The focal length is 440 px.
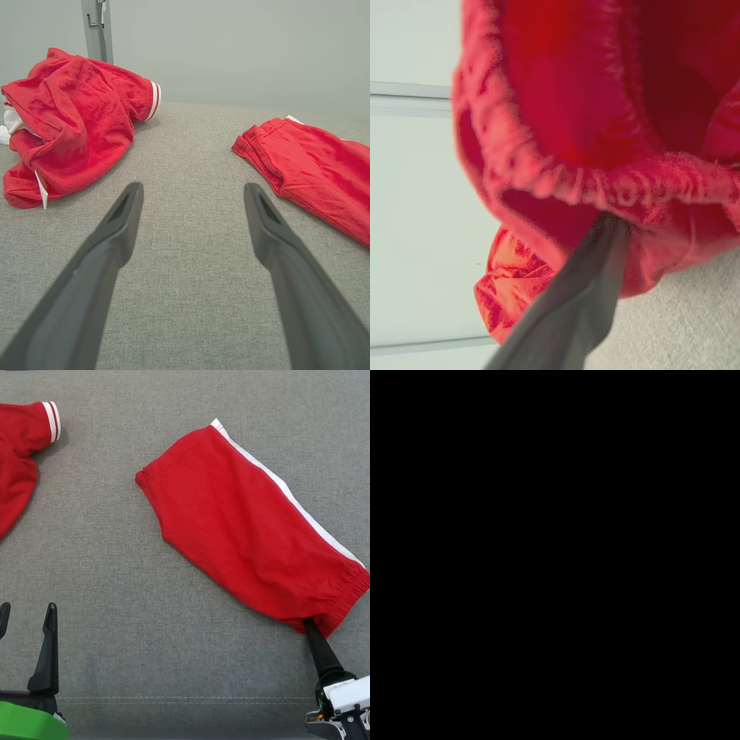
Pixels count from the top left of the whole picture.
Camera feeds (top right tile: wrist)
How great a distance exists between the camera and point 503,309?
470 mm

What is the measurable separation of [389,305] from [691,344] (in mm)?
1224

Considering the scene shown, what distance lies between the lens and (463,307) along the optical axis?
133.6 centimetres

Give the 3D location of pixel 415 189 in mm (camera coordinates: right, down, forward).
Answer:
(-270, 8, 1008)

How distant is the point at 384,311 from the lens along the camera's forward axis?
1.30 m

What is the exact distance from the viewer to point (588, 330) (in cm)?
8.2

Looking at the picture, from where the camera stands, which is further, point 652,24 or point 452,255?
point 452,255

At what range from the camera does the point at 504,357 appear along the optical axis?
2.84 inches

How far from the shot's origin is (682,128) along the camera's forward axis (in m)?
0.12

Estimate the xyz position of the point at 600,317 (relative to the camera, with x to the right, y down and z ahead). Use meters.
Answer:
(0.009, 0.026, 0.086)

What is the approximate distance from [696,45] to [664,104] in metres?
0.02

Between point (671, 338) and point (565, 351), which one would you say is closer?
point (565, 351)

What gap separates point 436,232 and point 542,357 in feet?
3.52

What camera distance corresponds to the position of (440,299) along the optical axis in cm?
130.1

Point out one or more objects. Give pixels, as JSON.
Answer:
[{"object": "shorts", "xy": [639, 44]}]

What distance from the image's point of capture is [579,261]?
0.09 metres
